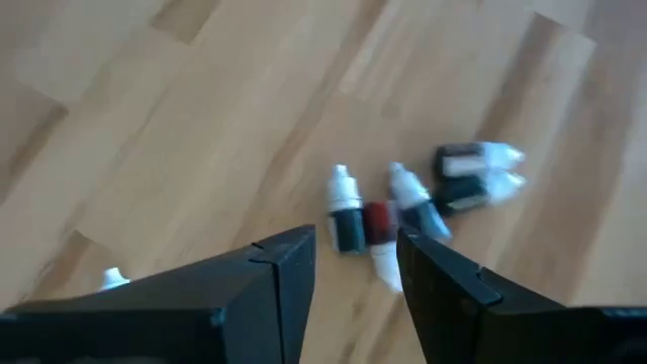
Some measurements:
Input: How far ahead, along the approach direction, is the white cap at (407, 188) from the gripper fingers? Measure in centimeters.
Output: 6.2
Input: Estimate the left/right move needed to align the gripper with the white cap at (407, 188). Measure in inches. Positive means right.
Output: 1.2
